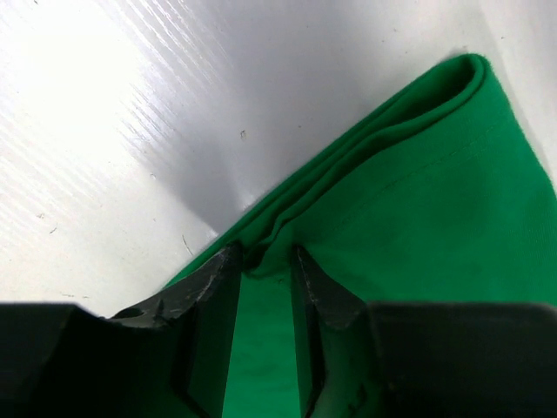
Question: distance from camera to the green cloth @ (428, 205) in inches? Answer in JSON.
Answer: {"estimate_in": 6}

Question: Need the left-right offset of the green cloth wrt the fingertips. Use inches. Answer in JSON. Count right as positive.
Answer: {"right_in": 3}

